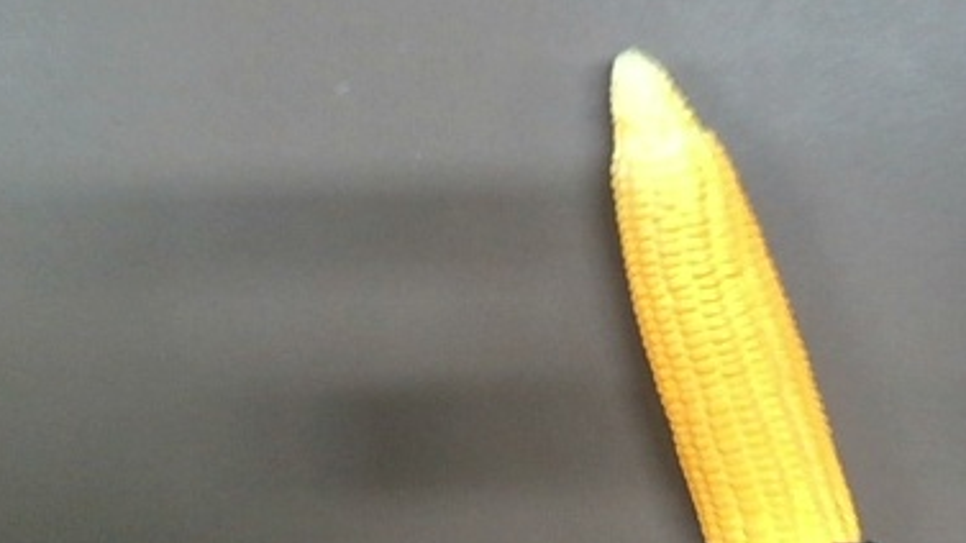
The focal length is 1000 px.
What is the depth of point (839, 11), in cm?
32.3
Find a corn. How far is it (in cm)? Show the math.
Location: (721, 339)
Endpoints: (656, 388), (803, 343)
Size in pixels = √((803 − 656)² + (388 − 343)²) = 154 px
Physical size ≈ 4.7 cm
Depth = focal length × physical size ÷ size in pixels = 1000 × 4.7 ÷ 154 = 30.5 cm
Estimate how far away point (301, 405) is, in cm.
33.7
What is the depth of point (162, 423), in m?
0.34
